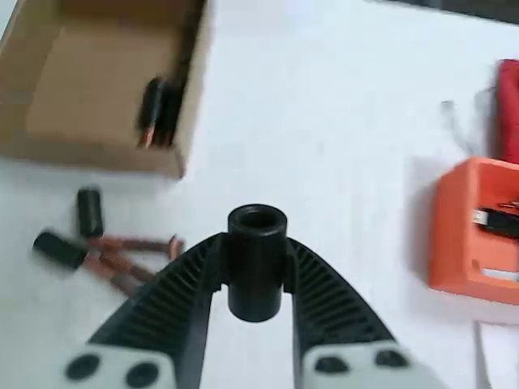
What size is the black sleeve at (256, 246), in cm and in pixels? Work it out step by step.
Physical size ≈ 4.4 cm
Endpoints: (256, 204), (256, 322)
Size in the image = 322 - 204 = 118 px
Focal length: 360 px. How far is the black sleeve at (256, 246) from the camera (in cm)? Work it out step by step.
Depth = focal length * physical size / size in the image = 360 * 4.4 / 118 = 13.4 cm
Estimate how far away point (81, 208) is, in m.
0.280
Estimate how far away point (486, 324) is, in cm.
28.9
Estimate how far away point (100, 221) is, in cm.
28.3
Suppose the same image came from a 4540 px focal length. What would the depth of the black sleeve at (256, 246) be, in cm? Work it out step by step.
Depth = focal length * physical size / size in the image = 4540 * 4.4 / 118 = 169.3 cm
